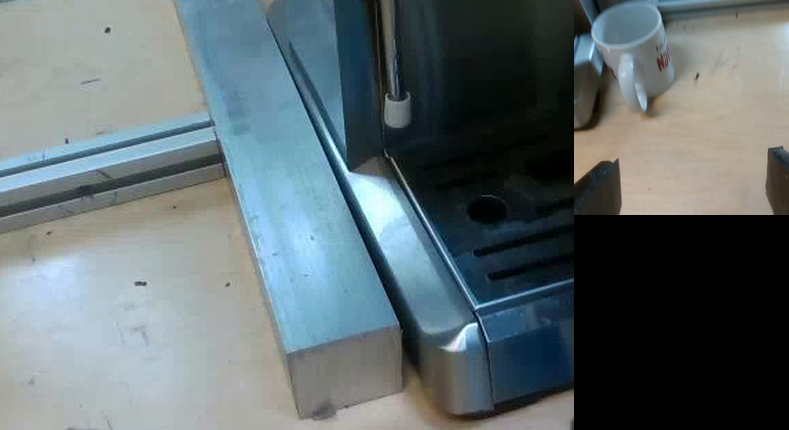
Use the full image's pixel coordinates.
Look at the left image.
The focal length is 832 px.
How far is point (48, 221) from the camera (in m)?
0.49
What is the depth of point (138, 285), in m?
0.45
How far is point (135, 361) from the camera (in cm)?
41.7
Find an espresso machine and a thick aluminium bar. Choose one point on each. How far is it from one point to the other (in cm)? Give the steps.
Espresso machine: at (537, 223), depth ≈ 37.7 cm
Thick aluminium bar: at (275, 209), depth ≈ 40.7 cm
Difference across the image ≈ 12.0 cm
Depth difference = 40.7 - 37.7 = 3.0 cm
Distance = √(difference across the image² + depth difference²) = √(12.0² + 3.0²) = 12.4 cm
